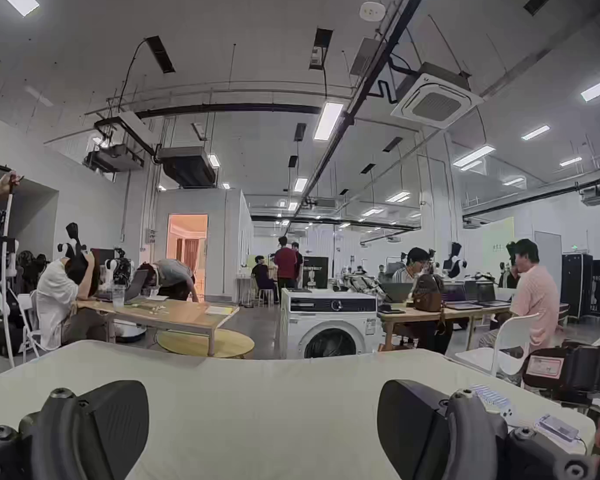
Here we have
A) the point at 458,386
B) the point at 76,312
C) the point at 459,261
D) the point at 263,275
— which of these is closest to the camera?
the point at 458,386

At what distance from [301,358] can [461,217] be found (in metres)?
6.950

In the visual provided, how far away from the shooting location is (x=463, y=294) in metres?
1.917

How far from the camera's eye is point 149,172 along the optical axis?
17.920ft

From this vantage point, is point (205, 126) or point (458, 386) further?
point (205, 126)

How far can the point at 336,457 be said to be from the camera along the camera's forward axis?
1.409 feet

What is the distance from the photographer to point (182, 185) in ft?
19.505

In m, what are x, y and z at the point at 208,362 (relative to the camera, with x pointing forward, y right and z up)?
(0.984, -0.407, -0.561)

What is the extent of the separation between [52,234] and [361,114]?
773.8 cm

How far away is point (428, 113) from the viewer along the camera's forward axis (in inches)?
122.70

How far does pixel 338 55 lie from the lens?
14.017ft

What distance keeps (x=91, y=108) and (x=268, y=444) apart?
7.615 m

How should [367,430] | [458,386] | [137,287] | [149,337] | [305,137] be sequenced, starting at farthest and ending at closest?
[305,137] > [149,337] > [137,287] > [458,386] > [367,430]

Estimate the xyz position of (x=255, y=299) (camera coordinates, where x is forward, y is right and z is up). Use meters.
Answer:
(6.254, -1.153, -1.553)

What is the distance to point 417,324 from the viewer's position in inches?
87.98

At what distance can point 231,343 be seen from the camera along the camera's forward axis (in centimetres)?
175.9

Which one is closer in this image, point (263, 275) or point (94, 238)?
point (94, 238)

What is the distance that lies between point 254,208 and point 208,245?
119.79 inches

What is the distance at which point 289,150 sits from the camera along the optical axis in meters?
8.338

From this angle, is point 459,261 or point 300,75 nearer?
point 459,261

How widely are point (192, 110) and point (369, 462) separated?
15.414 ft

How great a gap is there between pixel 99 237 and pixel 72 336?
4469 millimetres

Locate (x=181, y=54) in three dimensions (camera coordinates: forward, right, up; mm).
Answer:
(3819, -2213, 3918)
